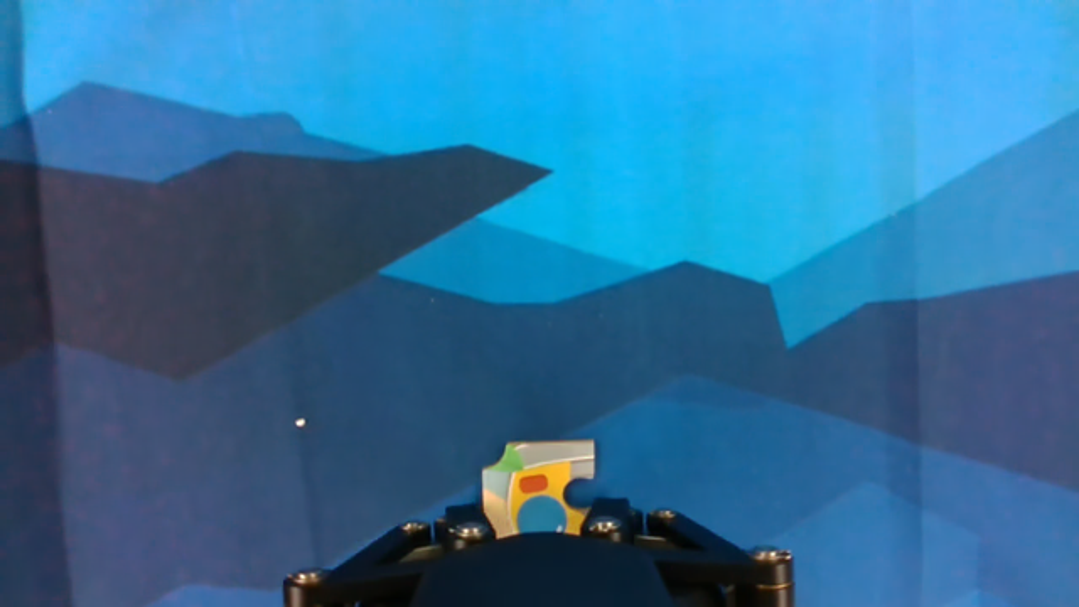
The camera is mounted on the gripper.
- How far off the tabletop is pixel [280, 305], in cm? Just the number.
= 0.0
